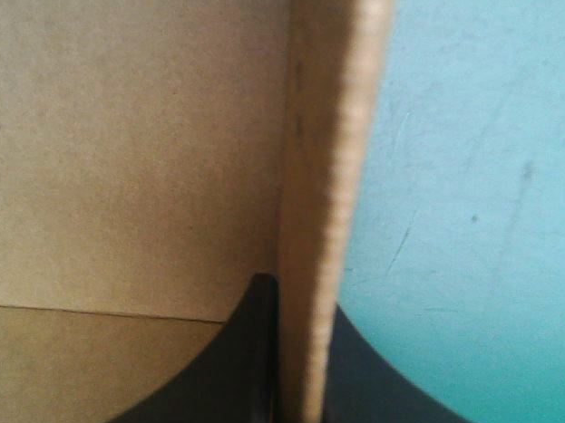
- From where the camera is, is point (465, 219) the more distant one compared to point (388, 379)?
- yes
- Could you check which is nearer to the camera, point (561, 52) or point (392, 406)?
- point (392, 406)
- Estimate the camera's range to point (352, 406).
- 6.6 centimeters
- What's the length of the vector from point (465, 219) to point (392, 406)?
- 19.5 centimeters
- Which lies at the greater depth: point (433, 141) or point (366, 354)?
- point (433, 141)
